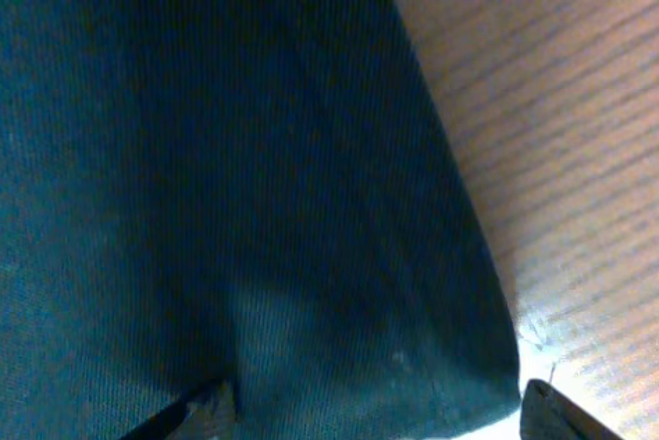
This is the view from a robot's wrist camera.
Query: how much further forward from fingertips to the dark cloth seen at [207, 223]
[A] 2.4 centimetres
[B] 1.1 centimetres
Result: B
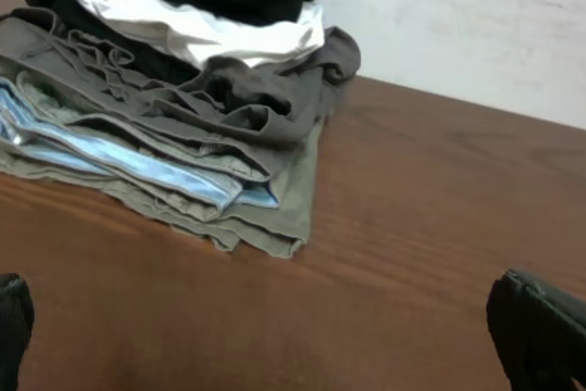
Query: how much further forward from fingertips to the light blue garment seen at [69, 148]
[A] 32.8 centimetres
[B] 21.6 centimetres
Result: B
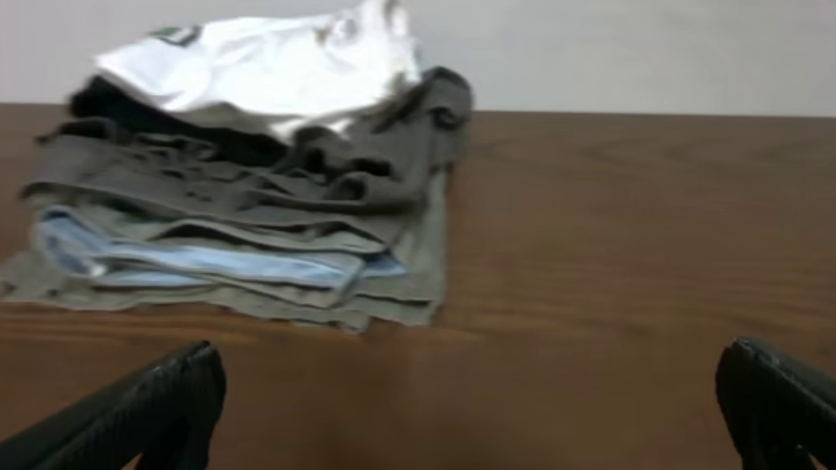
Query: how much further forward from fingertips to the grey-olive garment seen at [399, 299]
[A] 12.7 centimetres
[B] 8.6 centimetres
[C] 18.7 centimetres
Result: C
